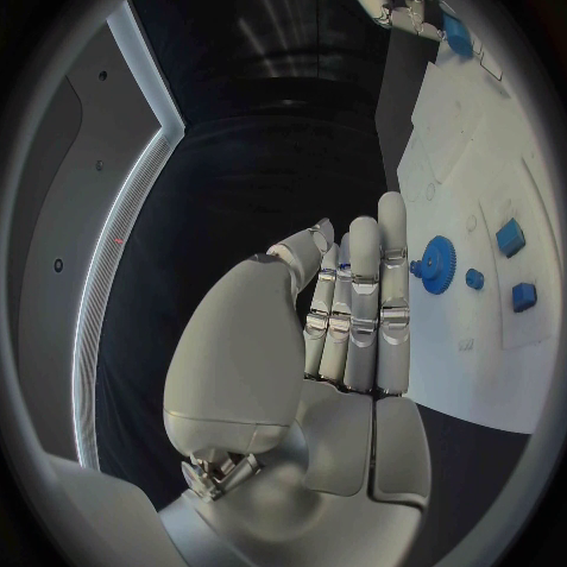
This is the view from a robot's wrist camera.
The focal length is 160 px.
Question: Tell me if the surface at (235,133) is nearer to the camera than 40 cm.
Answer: no

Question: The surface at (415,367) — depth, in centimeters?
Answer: approx. 17.3 cm

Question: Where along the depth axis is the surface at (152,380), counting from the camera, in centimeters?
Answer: approx. 69.0 cm

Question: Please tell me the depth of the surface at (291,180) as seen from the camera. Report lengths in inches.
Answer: approx. 31.5 in

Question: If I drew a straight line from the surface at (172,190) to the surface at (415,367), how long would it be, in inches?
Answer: approx. 57.2 in

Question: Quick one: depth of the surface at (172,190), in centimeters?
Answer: approx. 97.2 cm

